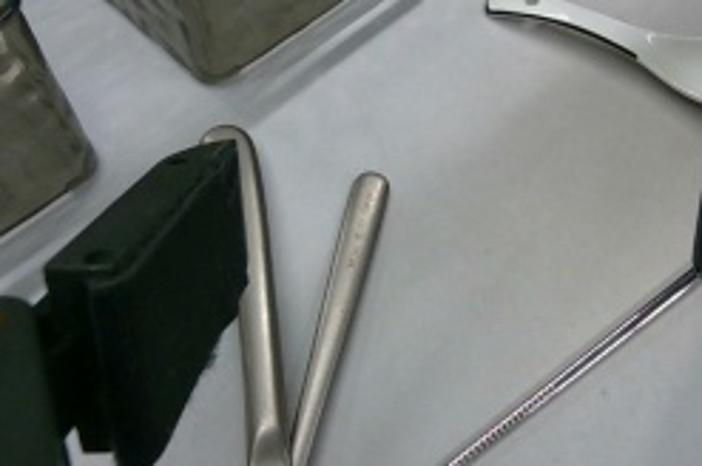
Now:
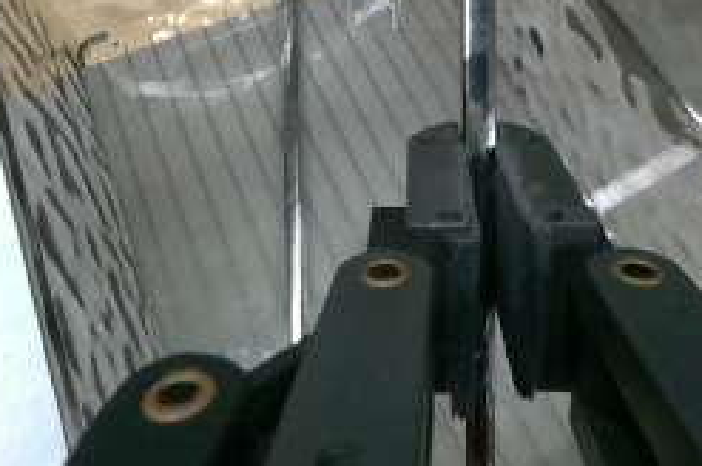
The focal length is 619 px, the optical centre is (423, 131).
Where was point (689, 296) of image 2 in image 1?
on the gripper
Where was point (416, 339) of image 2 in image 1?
on the gripper
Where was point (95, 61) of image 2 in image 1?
out of view
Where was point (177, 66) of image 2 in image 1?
out of view
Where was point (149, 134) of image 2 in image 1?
out of view
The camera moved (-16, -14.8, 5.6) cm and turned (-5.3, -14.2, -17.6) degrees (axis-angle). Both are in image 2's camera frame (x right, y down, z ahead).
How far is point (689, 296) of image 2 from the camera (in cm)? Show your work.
Same point in image 1: it moves with the camera, so can't triangulate
Depth by eye: about 6.7 cm
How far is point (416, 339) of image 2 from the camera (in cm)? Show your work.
Same point in image 1: it moves with the camera, so can't triangulate
Depth by eye: about 6.0 cm
